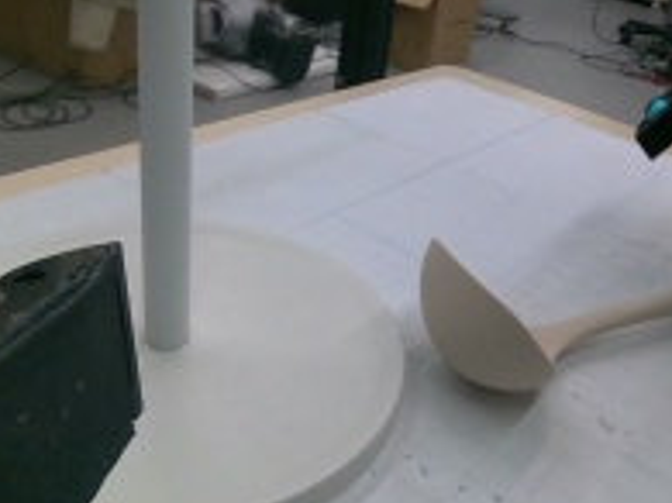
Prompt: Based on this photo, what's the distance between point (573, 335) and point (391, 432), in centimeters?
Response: roughly 11.6 cm

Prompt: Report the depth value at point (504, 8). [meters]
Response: roughly 3.879 m

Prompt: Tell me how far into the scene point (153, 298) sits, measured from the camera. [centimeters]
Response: roughly 31.6 cm

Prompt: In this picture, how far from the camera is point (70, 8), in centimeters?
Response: roughly 216.8 cm

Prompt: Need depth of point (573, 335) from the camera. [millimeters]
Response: roughly 366 mm

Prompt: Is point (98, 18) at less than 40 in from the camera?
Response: no

